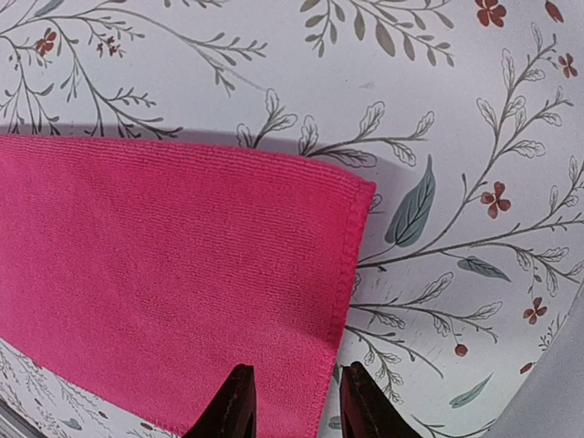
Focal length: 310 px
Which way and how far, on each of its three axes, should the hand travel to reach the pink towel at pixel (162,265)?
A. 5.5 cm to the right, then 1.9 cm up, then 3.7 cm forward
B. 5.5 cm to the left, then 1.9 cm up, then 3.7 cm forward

B.

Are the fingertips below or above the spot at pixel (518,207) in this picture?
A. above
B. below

B.

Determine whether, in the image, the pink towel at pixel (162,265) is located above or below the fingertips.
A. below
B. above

B.

